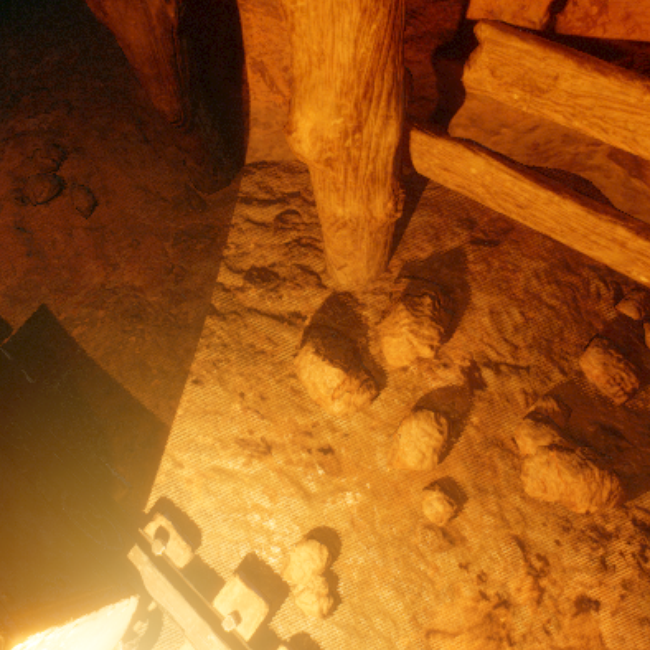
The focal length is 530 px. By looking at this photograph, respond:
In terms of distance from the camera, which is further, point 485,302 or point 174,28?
point 485,302

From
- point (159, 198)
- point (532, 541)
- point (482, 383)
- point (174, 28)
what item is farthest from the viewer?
point (159, 198)

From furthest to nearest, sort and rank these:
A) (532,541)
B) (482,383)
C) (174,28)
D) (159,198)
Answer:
(159,198) > (482,383) > (532,541) > (174,28)

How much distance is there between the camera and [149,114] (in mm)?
3087

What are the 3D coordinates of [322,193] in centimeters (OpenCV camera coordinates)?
(-2, -53, 207)

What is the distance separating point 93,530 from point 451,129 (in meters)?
2.48

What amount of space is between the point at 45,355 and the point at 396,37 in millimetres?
2441

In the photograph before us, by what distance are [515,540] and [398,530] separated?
18.8 inches

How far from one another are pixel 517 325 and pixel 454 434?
61cm

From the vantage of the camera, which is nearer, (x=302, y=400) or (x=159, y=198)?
(x=302, y=400)

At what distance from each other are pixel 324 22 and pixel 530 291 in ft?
6.12

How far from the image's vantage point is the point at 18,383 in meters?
2.69

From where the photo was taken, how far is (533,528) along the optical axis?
2.51 meters

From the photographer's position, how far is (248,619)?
2.36 m

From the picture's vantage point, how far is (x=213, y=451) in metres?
2.66

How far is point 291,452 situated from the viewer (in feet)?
8.76

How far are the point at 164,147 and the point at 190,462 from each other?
1.92m

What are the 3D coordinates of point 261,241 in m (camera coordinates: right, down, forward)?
(-0.39, -0.50, 3.07)

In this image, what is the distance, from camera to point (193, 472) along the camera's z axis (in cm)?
263

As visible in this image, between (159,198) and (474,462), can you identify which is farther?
(159,198)

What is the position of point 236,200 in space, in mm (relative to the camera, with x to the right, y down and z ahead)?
(-553, -776, 3147)

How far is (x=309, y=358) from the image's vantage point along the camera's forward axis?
263 centimetres

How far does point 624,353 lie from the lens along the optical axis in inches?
105
